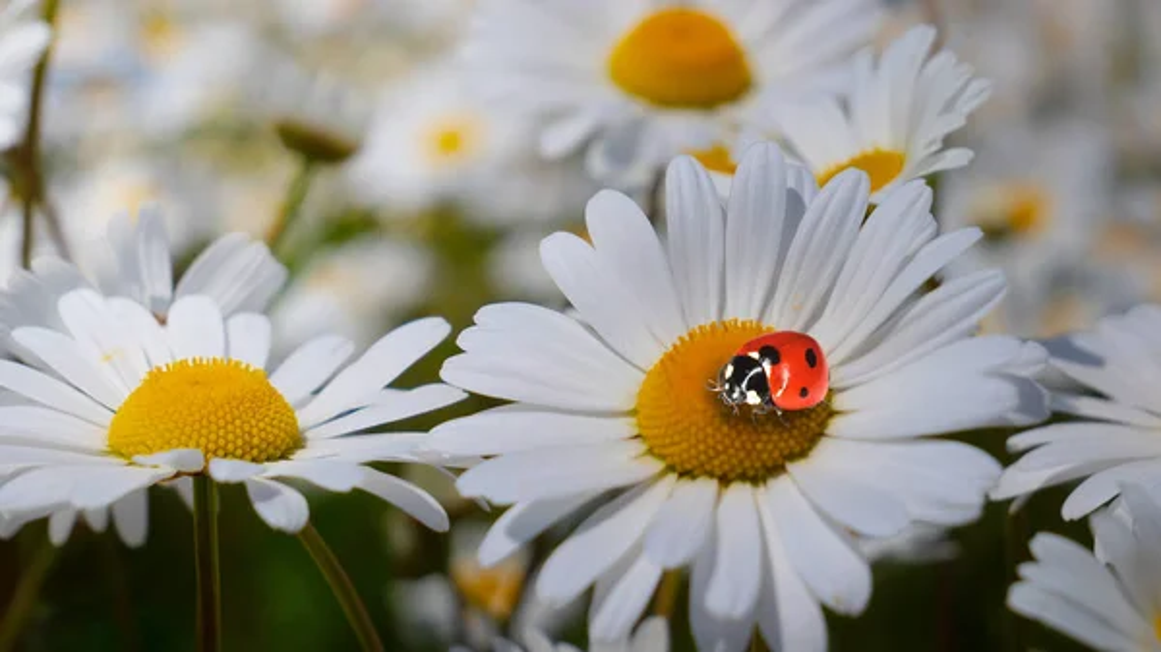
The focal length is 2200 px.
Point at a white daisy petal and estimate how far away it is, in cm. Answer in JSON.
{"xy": [558, 473], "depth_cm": 15.7}
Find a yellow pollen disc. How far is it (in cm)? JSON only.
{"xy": [709, 420], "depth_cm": 16.5}
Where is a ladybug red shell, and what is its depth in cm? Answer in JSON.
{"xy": [776, 374], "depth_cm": 15.8}
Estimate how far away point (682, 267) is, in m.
0.176
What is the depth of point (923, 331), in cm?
16.2
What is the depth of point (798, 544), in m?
0.151
